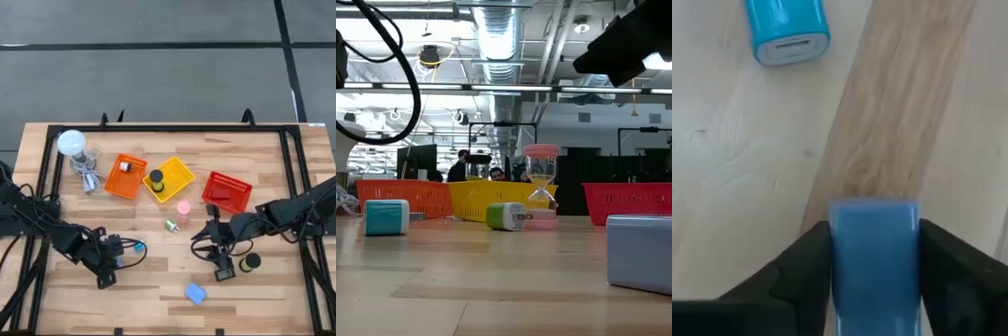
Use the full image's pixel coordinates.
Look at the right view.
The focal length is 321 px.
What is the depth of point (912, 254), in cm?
9.5
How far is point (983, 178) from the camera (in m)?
0.148
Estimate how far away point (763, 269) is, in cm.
7.0
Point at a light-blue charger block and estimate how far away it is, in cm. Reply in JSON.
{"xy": [873, 258], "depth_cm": 9.4}
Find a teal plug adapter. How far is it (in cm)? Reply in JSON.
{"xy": [787, 28], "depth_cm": 10.6}
